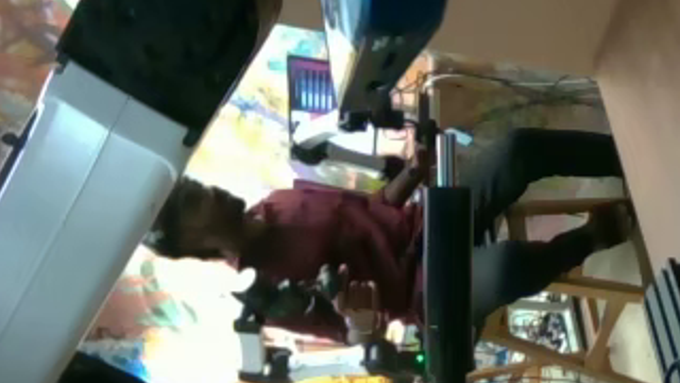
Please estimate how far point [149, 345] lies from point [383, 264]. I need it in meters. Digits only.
2.42
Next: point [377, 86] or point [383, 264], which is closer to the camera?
point [377, 86]
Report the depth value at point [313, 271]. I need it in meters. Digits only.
1.83
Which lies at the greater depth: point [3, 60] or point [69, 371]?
point [3, 60]
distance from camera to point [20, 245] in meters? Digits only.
0.30
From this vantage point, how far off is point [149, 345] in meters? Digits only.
3.86
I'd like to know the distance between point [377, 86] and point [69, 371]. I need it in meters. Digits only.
0.36
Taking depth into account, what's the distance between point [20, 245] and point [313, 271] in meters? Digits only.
1.54
